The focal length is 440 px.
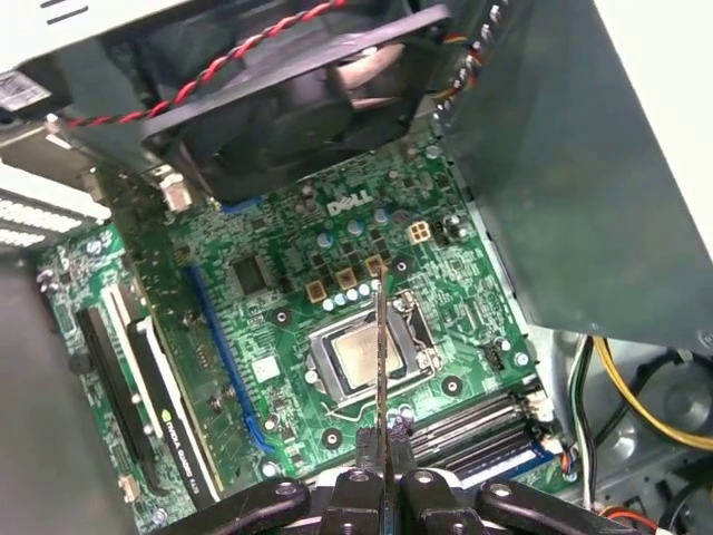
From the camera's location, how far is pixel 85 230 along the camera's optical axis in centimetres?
25.1

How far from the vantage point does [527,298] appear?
253 mm

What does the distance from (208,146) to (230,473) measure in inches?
5.35

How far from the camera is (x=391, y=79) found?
16.2 centimetres

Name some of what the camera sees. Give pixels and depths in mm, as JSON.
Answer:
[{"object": "black fan", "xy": [302, 90], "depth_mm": 143}, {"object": "CPU socket", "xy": [362, 361], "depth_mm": 248}]

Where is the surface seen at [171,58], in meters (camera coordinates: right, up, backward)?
(-0.050, 0.058, -0.119)

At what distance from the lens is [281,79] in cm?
11.4

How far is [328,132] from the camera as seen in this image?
0.17 m

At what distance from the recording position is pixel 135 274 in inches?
7.18

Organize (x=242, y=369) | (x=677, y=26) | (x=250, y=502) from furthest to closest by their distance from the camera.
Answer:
(x=242, y=369)
(x=677, y=26)
(x=250, y=502)

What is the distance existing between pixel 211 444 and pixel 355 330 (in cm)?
9.8

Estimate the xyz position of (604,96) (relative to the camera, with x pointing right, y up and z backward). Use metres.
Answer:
(0.076, 0.054, -0.133)

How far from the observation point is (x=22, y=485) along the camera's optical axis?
19.2cm

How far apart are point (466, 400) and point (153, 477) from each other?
0.597ft

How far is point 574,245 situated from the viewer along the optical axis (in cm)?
18.3

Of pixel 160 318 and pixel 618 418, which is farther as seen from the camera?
pixel 618 418

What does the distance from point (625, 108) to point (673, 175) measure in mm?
24

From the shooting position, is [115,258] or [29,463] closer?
[29,463]
